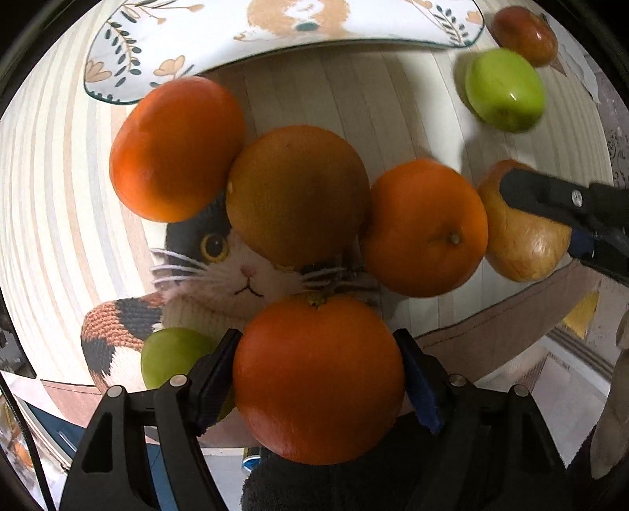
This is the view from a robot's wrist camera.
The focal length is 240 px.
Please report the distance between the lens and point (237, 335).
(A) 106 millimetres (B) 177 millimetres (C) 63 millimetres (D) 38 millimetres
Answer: A
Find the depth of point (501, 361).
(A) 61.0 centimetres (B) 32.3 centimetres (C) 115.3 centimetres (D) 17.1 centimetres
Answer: D
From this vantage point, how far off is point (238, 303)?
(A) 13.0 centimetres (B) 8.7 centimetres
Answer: A
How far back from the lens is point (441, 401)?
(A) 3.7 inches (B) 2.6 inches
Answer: B
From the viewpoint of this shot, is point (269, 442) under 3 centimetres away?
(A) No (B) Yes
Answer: A
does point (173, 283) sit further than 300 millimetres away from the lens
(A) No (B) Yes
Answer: A
